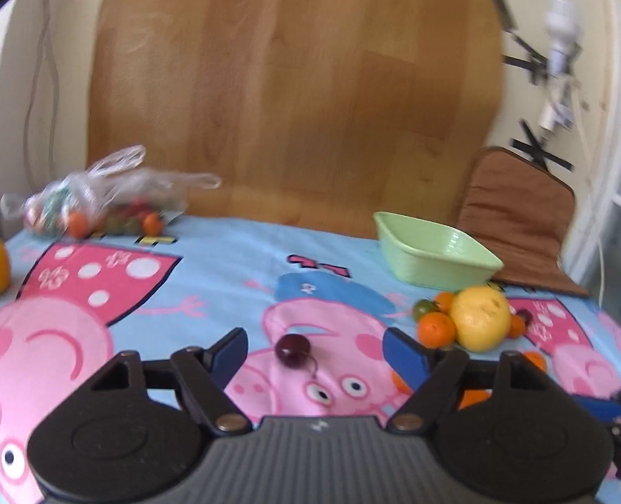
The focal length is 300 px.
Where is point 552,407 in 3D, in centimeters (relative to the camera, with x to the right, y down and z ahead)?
(5.7, 3.6, 4.5)

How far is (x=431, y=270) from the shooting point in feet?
1.150

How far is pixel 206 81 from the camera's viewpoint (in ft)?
1.374

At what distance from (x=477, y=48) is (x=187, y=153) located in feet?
1.843

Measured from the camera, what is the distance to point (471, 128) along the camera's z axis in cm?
45.6

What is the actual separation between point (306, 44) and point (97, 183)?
0.376m

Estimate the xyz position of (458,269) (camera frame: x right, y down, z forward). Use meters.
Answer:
(0.186, 0.021, 0.344)

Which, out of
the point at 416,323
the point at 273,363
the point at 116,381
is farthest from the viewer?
the point at 416,323

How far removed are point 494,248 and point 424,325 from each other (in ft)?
1.373

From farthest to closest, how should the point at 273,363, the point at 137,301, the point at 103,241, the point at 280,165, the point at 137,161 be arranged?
1. the point at 280,165
2. the point at 137,161
3. the point at 103,241
4. the point at 137,301
5. the point at 273,363

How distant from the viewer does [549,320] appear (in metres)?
0.336

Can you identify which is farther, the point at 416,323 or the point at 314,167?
the point at 314,167

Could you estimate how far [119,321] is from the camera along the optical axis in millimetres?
218

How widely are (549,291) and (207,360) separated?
594 mm

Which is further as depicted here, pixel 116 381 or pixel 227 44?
pixel 227 44

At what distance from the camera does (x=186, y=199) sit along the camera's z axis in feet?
1.432

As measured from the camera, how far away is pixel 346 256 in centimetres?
42.2

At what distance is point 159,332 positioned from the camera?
0.722 feet

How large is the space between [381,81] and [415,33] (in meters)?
0.115

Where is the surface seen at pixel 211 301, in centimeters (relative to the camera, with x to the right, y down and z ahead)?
(-9.5, 4.7, 27.2)

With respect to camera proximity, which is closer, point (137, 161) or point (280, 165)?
point (137, 161)

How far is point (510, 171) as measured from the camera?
0.492 meters

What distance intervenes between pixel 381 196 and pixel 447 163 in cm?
14.3
